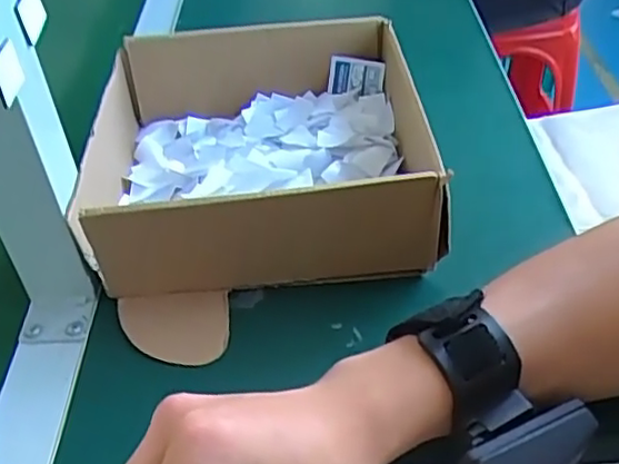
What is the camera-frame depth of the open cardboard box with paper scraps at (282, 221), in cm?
46.4
